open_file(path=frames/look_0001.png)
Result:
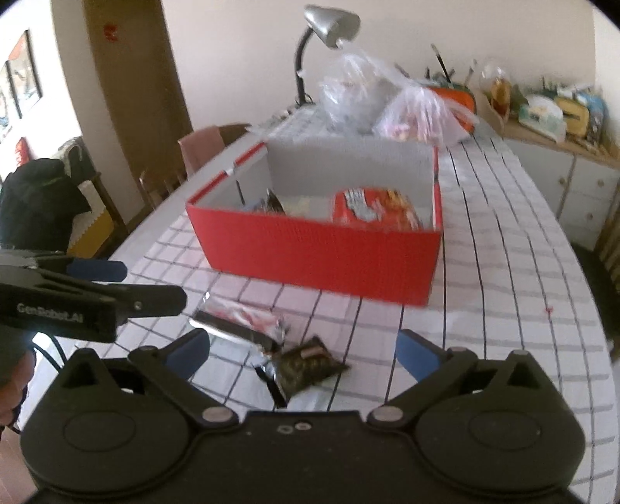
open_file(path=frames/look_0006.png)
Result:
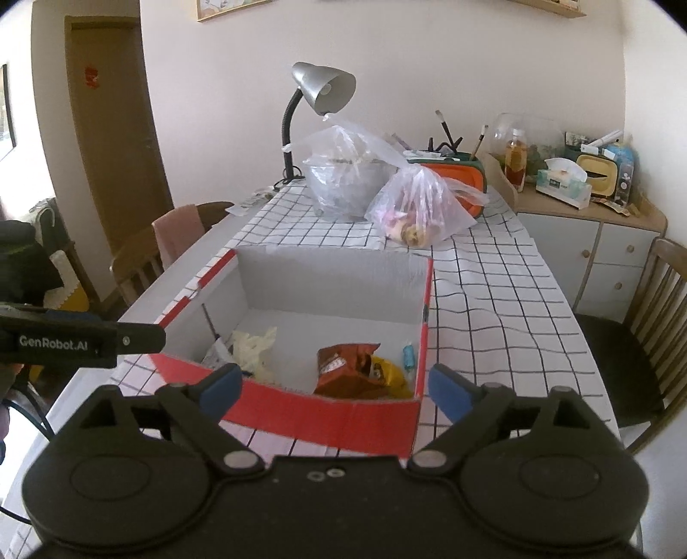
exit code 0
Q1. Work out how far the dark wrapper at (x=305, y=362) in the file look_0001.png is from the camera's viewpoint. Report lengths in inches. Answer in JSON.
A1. {"result_in": 8.8}

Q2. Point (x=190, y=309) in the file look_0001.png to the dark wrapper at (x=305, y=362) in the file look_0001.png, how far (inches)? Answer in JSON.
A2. {"result_in": 6.8}

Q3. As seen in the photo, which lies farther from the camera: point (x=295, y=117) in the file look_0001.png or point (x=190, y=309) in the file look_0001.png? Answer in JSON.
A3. {"result": "point (x=295, y=117) in the file look_0001.png"}

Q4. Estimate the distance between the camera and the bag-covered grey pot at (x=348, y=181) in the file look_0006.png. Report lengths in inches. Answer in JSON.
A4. {"result_in": 25.9}

